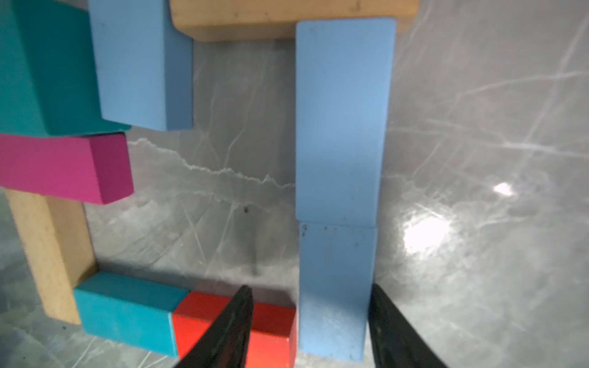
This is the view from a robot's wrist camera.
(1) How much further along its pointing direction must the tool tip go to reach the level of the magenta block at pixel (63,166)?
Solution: 1.8 centimetres ahead.
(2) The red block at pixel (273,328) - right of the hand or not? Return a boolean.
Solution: false
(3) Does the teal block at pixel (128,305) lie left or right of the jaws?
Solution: Left!
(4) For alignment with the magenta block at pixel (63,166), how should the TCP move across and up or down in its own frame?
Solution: In the gripper's own frame, pointing the fingers straight at the magenta block at pixel (63,166) calls for a shift of 10.4 centimetres to the left and 5.4 centimetres up.
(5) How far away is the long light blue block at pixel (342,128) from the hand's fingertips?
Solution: The fingertips are 7.3 centimetres from the long light blue block at pixel (342,128).
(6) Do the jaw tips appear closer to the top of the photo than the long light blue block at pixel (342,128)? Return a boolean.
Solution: False.
